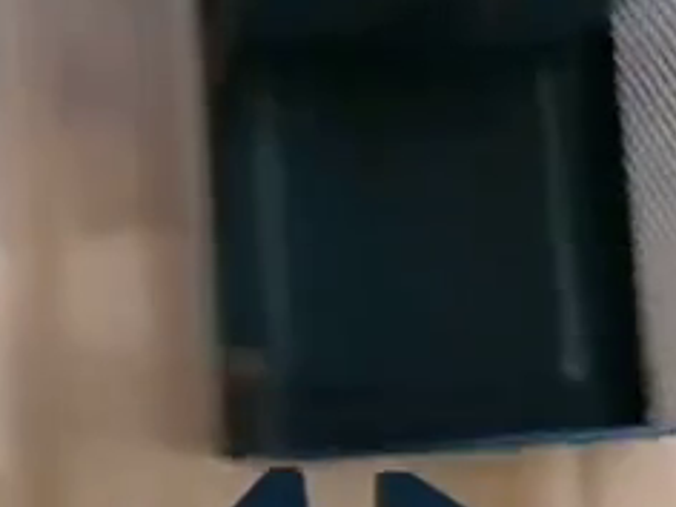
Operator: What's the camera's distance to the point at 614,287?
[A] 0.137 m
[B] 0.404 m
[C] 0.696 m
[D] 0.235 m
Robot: D
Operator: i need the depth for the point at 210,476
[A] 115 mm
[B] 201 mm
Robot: B
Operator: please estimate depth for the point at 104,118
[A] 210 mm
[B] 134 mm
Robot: A
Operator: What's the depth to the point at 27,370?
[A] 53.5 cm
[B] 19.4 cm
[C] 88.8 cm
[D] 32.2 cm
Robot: B
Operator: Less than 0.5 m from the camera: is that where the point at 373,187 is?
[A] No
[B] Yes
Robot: B
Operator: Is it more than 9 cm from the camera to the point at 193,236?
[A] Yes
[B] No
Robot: A
